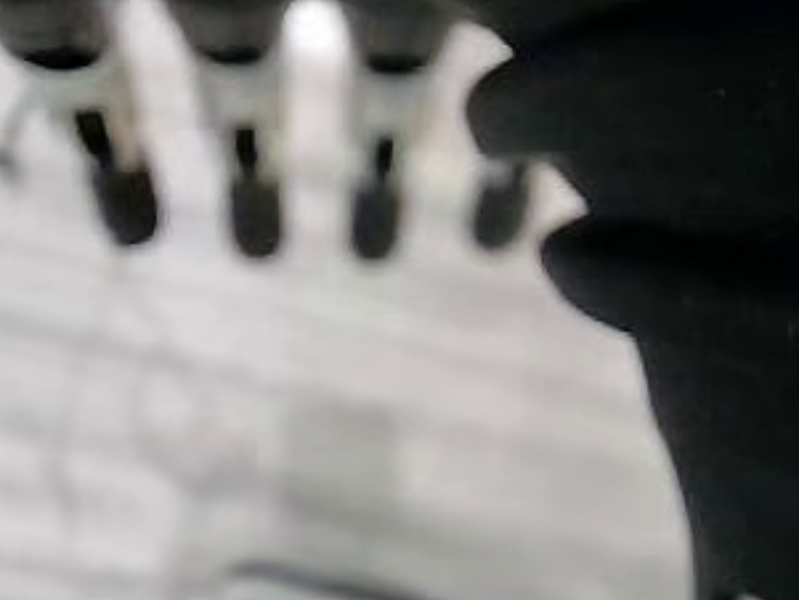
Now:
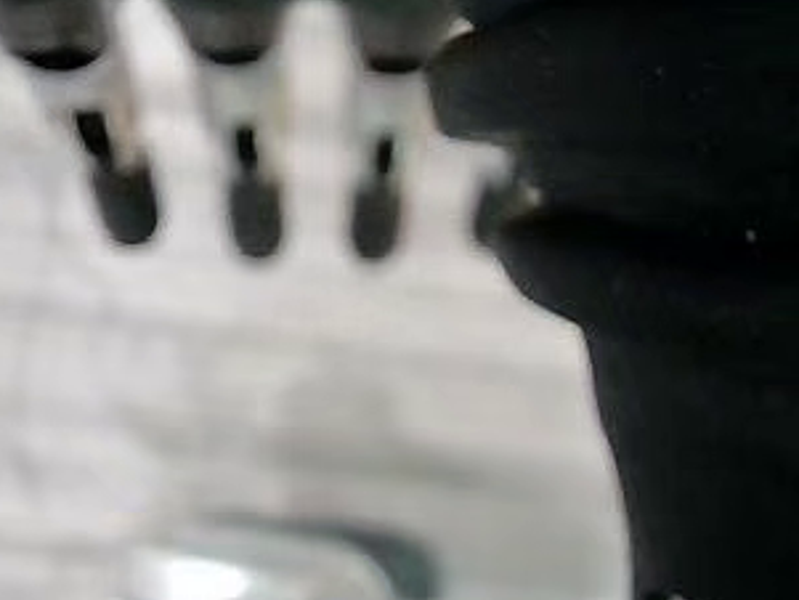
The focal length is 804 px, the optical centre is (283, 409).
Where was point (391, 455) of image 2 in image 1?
[422, 520]
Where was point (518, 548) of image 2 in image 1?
out of view
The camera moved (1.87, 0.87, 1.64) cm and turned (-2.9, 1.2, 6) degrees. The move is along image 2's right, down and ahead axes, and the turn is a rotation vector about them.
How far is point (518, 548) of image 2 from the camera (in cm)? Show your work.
Match in image 1: out of view, so can't triangulate
Depth by eye ≈ 61.2 cm
